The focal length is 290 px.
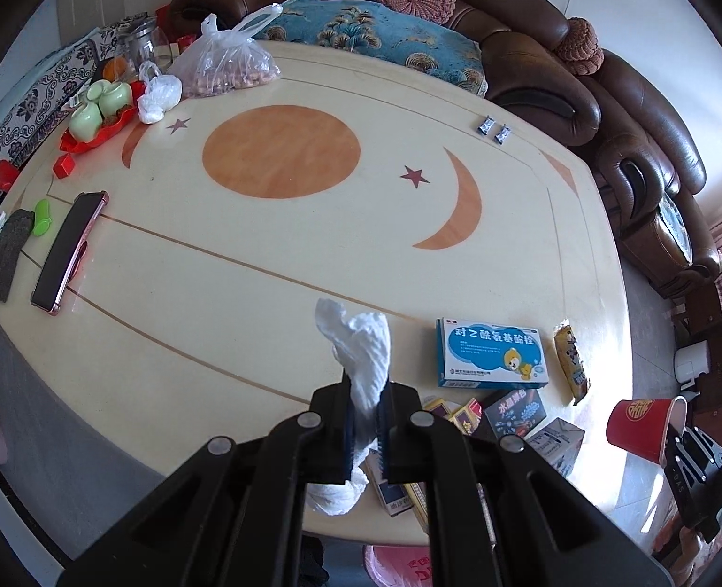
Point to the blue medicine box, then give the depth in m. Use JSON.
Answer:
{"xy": [492, 352], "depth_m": 0.238}

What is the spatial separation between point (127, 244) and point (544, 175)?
2.170 ft

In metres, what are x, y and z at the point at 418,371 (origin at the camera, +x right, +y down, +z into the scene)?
(0.052, 0.072, 0.255)

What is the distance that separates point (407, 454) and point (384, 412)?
0.017 metres

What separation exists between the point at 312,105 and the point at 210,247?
0.280 meters

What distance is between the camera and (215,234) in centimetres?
26.7

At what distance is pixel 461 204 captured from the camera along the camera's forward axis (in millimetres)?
347

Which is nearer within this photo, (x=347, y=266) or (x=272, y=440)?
(x=272, y=440)

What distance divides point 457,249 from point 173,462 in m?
0.364

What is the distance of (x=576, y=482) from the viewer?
0.232 metres

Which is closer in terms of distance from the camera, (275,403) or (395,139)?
(275,403)

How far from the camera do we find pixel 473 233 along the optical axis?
0.332 metres

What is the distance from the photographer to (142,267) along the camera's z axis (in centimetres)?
23.8

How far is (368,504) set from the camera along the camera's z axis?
201mm

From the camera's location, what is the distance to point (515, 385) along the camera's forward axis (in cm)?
22.8

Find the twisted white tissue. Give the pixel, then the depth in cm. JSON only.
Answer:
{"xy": [363, 363], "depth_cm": 8.9}

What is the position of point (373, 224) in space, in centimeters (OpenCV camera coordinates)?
(1.3, -7.5, 30.6)

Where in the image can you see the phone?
(67, 251)

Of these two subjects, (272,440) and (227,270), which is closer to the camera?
(272,440)

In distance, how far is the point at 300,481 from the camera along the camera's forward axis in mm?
60
